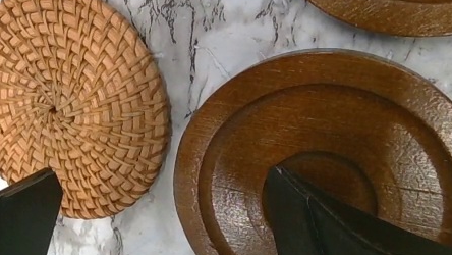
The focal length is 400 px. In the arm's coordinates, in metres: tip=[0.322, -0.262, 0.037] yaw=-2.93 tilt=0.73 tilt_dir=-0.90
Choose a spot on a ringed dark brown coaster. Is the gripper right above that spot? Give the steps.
Ringed dark brown coaster: at (348, 118)
Going straight down, the gripper lands at: (174, 166)
Offset right in the image ≈ 0.062 m
Offset up in the image ≈ 0.023 m
Image right, in the arm's axes = (cos(yaw), sin(yaw)) = (cos(-2.93), sin(-2.93)) = (-0.978, -0.210)
Image up, in the arm's axes = (-sin(yaw), cos(yaw)) = (0.210, -0.978)
Move = offset right × image right + offset up × image up = 0.062 × (-0.978, -0.210) + 0.023 × (0.210, -0.978) = (-0.056, -0.036) m
New position = tip + move = (0.322, -0.262) + (-0.056, -0.036) = (0.266, -0.298) m
Length of the move = √((-0.056)² + (-0.036)²) = 0.067 m
Lined up (within 0.02 m)? 0.067 ≥ 0.02, so no
